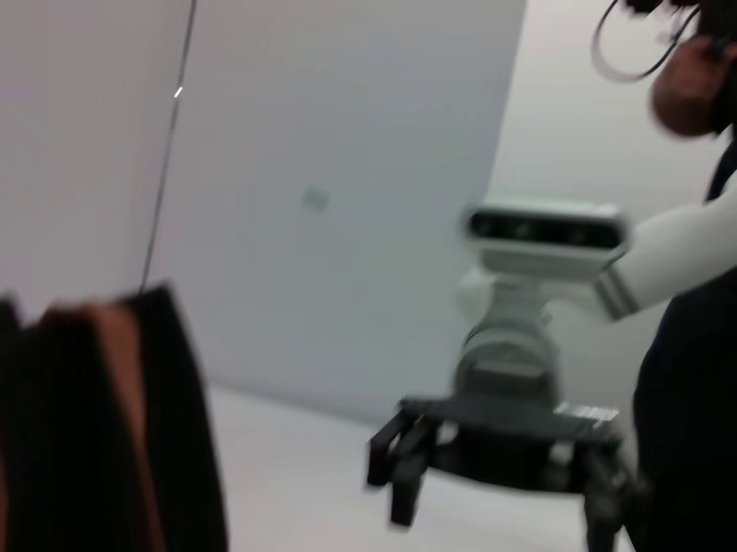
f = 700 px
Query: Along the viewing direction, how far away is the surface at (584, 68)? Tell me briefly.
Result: 1870 mm.
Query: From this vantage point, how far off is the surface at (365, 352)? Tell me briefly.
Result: Maybe 1042 mm.
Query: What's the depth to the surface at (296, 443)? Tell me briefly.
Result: Looks like 889 mm.
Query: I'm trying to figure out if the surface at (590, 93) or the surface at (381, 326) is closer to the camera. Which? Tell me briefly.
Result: Closer: the surface at (381, 326)
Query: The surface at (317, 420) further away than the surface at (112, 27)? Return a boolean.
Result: True
